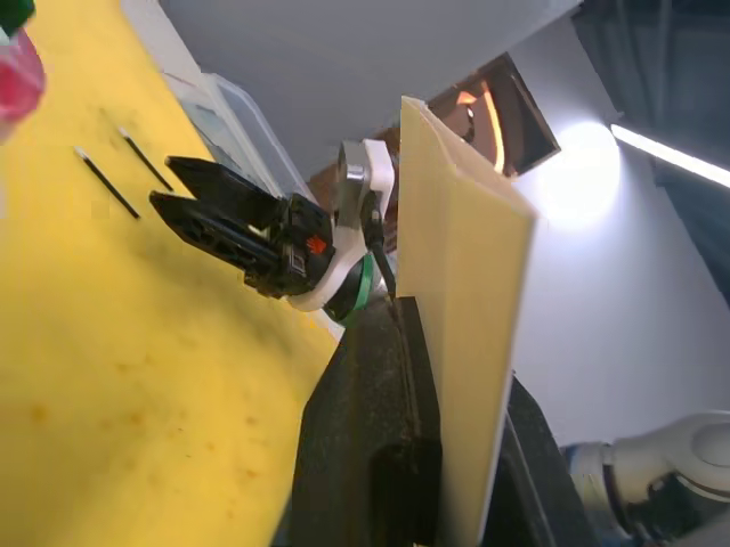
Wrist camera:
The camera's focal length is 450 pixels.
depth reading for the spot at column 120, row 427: 18.3 cm
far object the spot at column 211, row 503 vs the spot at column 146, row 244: the spot at column 146, row 244
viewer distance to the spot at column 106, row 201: 25.4 cm
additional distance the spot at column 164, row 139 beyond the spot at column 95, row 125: 8.3 cm
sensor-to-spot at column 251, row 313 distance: 34.0 cm
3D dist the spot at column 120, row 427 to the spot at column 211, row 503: 5.7 cm
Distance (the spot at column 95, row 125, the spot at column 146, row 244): 9.1 cm
